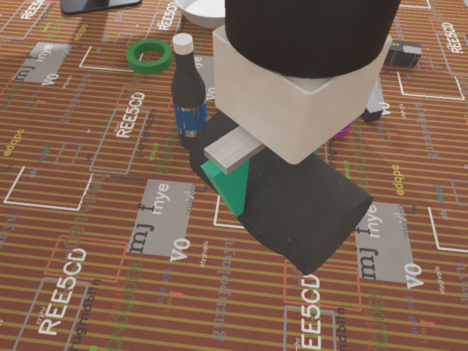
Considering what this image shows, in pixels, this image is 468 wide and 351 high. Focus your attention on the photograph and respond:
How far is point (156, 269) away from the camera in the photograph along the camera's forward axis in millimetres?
581

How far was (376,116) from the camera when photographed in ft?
2.512

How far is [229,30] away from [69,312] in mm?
532

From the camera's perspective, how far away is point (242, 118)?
182 mm

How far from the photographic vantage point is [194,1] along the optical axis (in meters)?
1.031

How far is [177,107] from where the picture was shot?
0.636m

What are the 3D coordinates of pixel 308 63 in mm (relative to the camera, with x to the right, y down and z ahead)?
(27, -41, 134)

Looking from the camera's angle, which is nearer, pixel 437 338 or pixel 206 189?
pixel 437 338

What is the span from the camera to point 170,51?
2.842ft

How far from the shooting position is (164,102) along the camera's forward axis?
31.55 inches

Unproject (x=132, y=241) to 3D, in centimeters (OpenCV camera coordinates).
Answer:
(-17.0, 11.1, 60.8)

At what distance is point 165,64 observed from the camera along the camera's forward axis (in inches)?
33.58

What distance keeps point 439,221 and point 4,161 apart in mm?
816

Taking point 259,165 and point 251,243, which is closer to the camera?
point 259,165

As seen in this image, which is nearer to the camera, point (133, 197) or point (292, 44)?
point (292, 44)

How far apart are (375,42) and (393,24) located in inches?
39.40

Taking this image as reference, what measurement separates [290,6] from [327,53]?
0.86 inches
